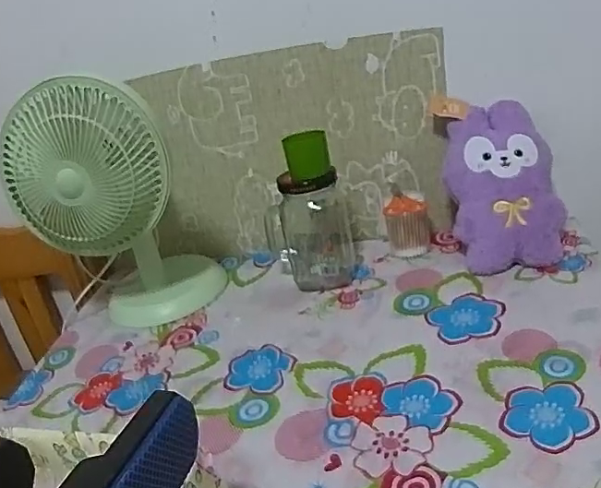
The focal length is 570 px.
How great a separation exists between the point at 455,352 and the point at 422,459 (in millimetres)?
141

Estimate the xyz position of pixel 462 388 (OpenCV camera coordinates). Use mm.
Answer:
(138, 128, 473)

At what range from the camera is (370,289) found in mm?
676

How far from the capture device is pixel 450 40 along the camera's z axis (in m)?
0.686

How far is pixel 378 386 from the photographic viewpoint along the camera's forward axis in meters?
0.505

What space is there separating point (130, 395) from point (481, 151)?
0.492m

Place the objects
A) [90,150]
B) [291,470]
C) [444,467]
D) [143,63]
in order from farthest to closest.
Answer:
1. [143,63]
2. [90,150]
3. [291,470]
4. [444,467]

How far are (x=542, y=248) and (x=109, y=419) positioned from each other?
517 millimetres

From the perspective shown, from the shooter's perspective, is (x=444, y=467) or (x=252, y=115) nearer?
(x=444, y=467)

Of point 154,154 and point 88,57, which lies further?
point 88,57

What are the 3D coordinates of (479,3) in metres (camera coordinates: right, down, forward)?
(0.219, -0.312, 0.659)

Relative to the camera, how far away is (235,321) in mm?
674

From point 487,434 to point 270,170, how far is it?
499 millimetres

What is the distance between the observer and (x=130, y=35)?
748 millimetres

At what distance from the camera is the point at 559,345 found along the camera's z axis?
0.490 metres

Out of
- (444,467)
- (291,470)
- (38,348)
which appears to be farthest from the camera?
(38,348)

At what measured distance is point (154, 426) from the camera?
10.2cm

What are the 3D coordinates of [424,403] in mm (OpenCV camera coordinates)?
(103, 139, 470)

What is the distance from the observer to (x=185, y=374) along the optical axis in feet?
1.948

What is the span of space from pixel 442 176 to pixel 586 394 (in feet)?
1.170

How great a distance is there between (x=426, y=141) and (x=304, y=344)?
1.086ft

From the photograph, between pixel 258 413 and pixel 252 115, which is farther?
pixel 252 115

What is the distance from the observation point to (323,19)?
70.2cm
